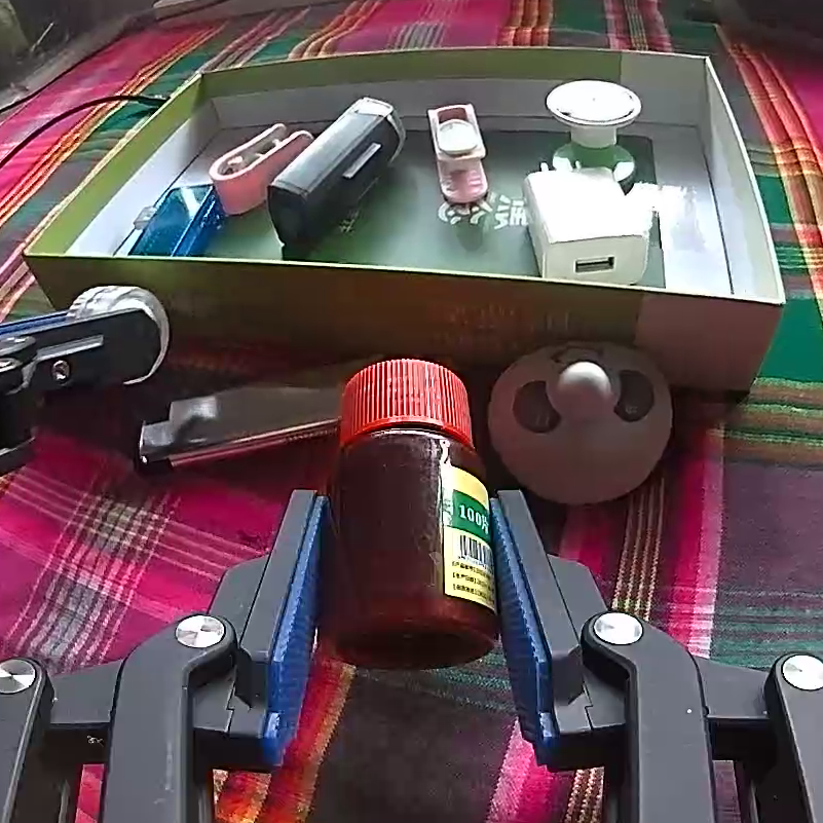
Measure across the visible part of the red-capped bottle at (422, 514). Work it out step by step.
Real size: about 2.8 cm
Edges: (332, 514), (489, 514)
Size in pixels = 489 - 332 = 157 px
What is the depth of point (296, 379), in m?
0.177
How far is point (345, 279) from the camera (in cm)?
16.6
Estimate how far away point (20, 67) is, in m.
0.523
